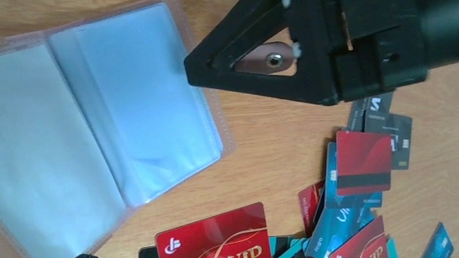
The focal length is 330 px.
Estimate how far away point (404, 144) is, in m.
0.330
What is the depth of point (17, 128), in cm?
13.9
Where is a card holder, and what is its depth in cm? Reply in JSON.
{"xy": [65, 125], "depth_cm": 15.3}
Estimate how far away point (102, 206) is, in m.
0.166
